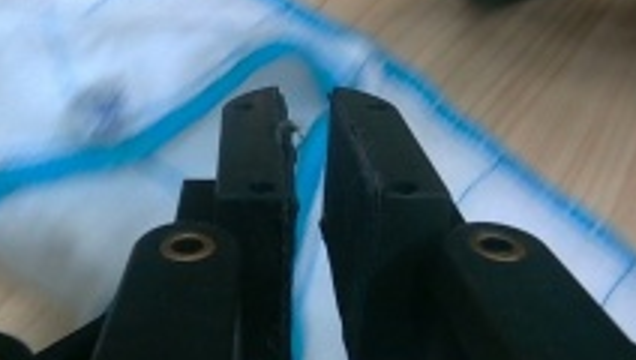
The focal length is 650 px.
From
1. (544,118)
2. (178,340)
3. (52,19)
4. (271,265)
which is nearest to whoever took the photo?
(178,340)

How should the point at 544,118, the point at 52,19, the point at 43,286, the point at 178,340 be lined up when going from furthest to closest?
the point at 544,118, the point at 52,19, the point at 43,286, the point at 178,340

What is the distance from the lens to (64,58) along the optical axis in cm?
19.3

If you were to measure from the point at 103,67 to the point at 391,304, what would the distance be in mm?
148

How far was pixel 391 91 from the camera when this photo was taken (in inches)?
8.46

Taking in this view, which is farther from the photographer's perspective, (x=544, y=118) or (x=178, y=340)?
(x=544, y=118)

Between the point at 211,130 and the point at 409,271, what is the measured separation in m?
0.117

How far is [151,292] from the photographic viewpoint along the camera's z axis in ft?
0.204

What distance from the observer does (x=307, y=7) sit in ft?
0.752

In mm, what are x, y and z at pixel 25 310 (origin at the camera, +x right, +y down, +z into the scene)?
(-76, 34, 165)

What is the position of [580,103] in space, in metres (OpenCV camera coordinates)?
(0.088, -0.027, 0.230)

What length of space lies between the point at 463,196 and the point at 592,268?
39mm

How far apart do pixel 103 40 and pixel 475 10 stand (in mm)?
135

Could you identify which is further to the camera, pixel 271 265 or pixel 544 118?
pixel 544 118

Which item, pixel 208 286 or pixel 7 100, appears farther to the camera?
pixel 7 100

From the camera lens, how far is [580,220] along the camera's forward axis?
7.98 inches

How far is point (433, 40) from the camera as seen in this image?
0.233m

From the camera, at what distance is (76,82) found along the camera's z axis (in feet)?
0.622

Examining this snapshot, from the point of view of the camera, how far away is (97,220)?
160 mm

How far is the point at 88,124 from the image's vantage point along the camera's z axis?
18.1 centimetres

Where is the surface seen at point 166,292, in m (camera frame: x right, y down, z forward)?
(-0.015, 0.011, 0.062)

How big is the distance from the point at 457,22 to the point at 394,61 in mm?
34

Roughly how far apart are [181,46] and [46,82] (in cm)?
4.5
